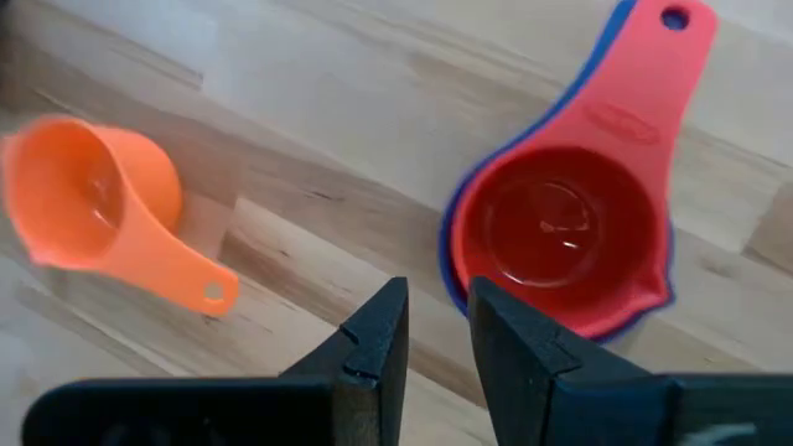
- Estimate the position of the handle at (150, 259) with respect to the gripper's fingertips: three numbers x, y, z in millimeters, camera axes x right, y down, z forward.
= [-141, 0, 96]
